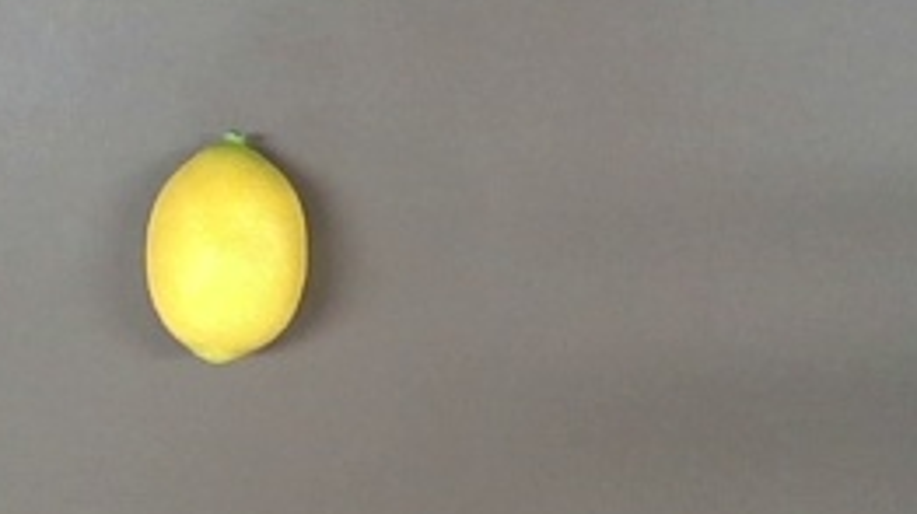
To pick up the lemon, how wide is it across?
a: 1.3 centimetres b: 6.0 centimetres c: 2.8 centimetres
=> b
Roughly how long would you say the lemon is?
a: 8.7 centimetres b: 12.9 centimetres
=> a
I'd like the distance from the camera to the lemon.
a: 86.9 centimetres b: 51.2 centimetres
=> b
